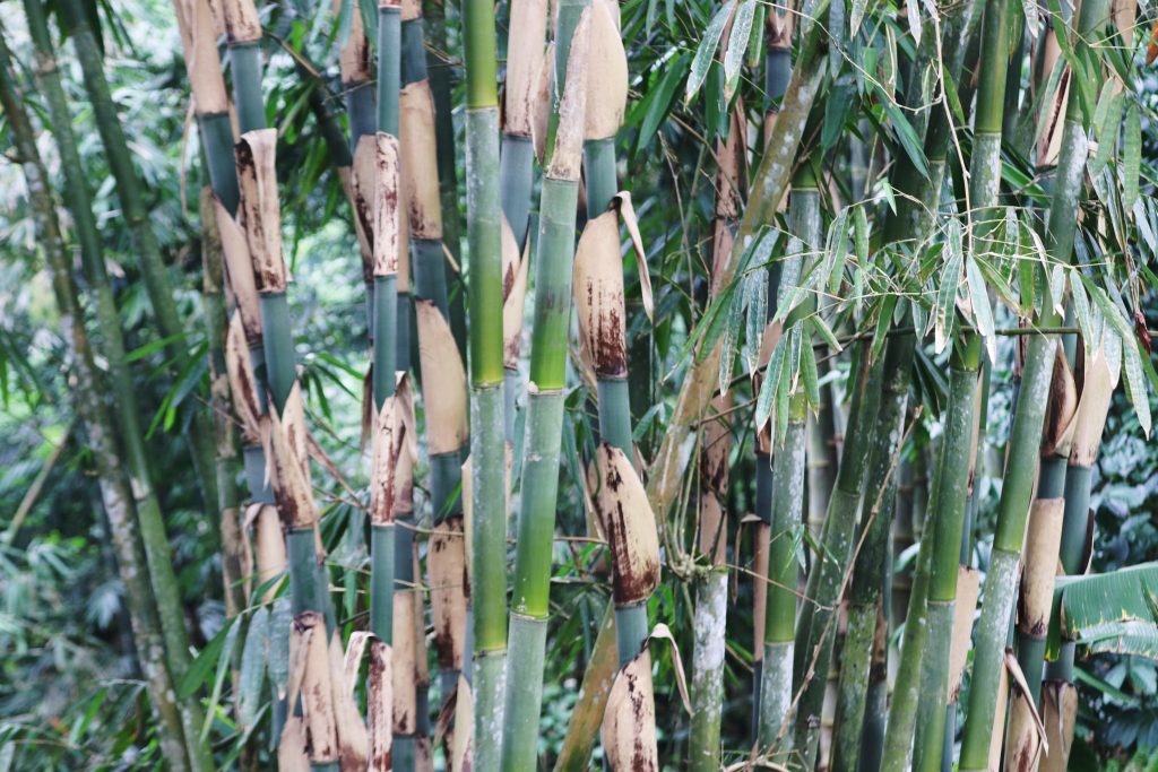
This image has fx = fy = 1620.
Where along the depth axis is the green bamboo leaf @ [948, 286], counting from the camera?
91 in

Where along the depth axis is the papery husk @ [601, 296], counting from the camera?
90 in

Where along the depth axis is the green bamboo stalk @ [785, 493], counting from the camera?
110 in

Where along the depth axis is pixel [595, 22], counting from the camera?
88 in

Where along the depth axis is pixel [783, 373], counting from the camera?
97 in

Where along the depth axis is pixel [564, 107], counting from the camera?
87 in

